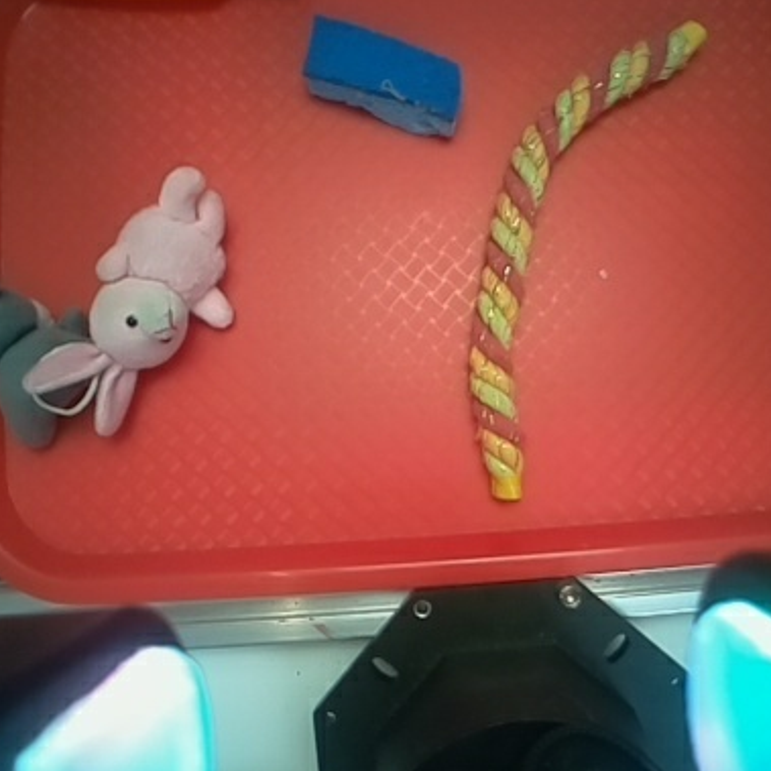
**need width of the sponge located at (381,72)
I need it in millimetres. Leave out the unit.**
34

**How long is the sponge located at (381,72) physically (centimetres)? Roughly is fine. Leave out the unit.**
7

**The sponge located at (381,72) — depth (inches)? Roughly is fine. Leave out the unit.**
11

